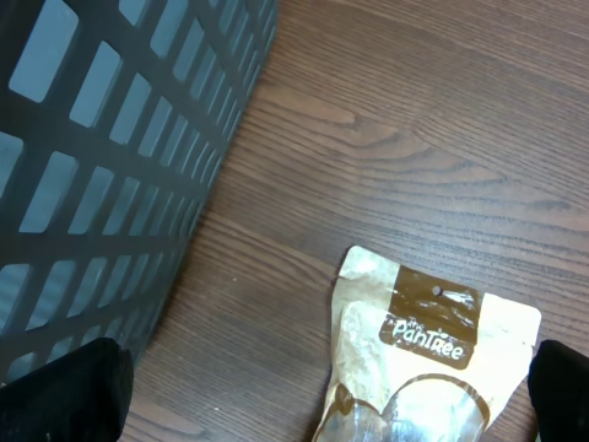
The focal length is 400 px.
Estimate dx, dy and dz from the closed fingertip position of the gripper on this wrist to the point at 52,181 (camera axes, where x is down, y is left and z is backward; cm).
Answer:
(-4.6, 7.9, -3.2)

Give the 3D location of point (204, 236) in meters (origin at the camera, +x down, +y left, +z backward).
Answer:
(0.013, 0.075, -0.338)

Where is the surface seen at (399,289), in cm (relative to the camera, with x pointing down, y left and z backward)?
(5.4, -8.3, -31.0)

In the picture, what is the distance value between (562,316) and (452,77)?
0.21 m

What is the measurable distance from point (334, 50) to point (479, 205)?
0.586 feet

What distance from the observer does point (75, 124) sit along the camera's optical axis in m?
0.13

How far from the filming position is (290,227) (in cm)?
33.1

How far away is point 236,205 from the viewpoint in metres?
0.34

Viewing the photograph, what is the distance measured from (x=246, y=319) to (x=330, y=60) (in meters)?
0.23

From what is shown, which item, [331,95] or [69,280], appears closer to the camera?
[69,280]

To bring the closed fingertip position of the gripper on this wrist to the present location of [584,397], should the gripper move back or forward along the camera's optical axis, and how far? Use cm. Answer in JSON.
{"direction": "back", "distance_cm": 2.6}

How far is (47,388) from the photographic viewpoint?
0.07m

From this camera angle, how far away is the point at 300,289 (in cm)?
32.6

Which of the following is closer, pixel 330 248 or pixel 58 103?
pixel 58 103

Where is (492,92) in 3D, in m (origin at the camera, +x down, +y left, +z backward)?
(-0.108, -0.167, -0.324)

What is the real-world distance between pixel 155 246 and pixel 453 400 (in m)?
0.24

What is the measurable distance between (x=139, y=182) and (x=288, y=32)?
0.745 feet

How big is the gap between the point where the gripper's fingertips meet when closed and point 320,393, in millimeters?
247

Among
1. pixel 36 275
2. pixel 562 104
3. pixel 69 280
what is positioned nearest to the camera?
pixel 36 275

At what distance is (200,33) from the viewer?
18.6cm

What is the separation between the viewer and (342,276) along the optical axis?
0.32m

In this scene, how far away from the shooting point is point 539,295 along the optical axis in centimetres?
30.7

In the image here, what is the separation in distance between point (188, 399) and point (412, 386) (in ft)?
0.59

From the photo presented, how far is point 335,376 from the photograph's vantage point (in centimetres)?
29.5

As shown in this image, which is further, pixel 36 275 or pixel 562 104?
pixel 562 104

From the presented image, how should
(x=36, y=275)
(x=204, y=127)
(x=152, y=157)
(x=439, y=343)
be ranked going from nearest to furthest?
(x=36, y=275) → (x=152, y=157) → (x=204, y=127) → (x=439, y=343)

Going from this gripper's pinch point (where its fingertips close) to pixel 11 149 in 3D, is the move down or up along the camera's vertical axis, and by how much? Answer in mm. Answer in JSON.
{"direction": "up", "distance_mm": 53}
